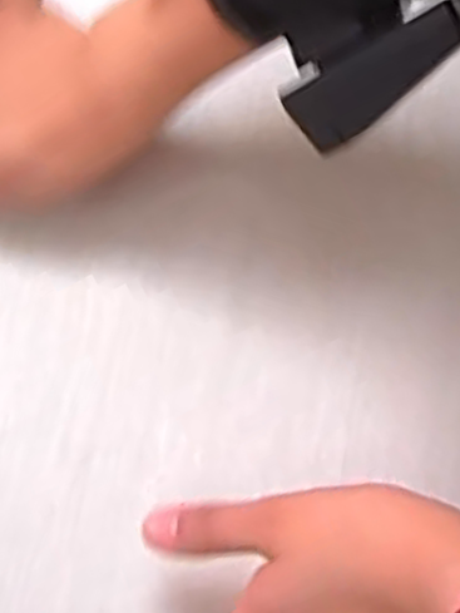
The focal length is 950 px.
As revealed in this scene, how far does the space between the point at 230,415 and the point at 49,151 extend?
0.132 metres

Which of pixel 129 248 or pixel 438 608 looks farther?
pixel 129 248

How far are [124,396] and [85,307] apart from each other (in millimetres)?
41

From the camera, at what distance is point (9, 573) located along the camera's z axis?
39.5 cm

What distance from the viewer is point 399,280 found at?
1.350ft

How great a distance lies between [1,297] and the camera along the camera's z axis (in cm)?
40.9

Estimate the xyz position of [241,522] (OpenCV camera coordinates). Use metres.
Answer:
(0.004, 0.075, 0.341)

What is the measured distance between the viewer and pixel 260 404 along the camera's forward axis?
0.403 metres

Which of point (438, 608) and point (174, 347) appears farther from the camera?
point (174, 347)

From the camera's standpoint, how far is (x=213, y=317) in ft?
1.340

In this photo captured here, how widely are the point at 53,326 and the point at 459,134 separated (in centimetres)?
19.5

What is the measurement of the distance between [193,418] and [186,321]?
4.0 centimetres

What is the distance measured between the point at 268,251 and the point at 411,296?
2.54 inches

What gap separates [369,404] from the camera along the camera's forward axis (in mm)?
402

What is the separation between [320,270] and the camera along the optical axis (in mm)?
412

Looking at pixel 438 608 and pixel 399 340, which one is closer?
pixel 438 608

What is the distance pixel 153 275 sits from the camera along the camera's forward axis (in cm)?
41.0

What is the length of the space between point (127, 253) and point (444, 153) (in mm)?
145

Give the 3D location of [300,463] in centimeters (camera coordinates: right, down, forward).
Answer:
(2.9, 6.4, 39.9)

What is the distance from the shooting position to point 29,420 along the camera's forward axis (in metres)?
0.401

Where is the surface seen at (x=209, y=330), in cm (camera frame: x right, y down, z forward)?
(-0.8, 1.0, 40.8)
